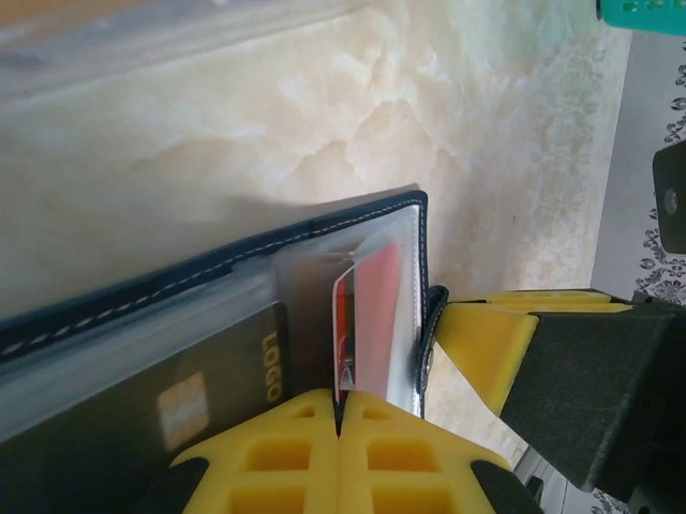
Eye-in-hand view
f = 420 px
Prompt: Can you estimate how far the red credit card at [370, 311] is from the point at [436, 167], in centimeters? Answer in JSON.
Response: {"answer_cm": 6.5}

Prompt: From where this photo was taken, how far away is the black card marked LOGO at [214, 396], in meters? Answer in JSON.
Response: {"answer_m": 0.085}

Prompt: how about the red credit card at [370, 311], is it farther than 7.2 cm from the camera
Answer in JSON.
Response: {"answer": true}

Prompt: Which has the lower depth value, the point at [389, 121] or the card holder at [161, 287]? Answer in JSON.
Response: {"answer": "card holder at [161, 287]"}

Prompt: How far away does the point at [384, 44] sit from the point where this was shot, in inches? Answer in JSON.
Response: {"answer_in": 4.7}

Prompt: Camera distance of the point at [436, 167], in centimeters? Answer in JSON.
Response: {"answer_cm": 15.4}

